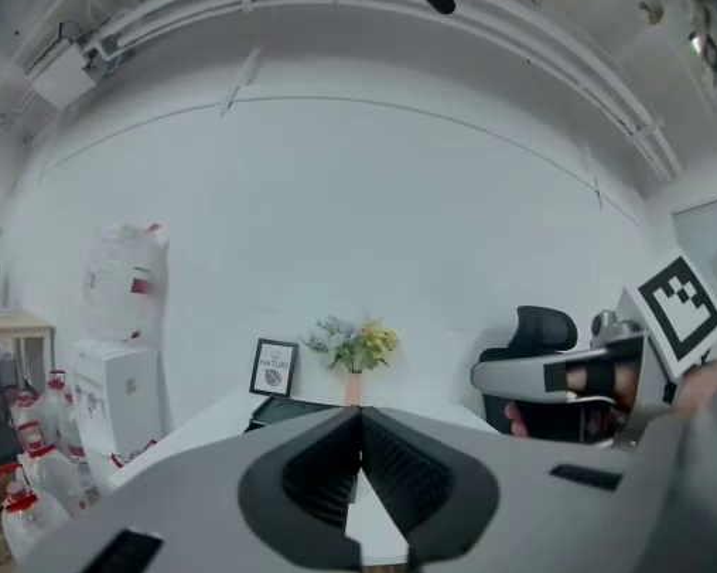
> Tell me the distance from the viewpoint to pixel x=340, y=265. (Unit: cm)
81.3 cm
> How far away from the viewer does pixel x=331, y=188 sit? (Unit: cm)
85.0 cm
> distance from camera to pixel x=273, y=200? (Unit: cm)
83.0 cm
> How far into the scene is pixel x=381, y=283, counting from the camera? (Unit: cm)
81.4 cm
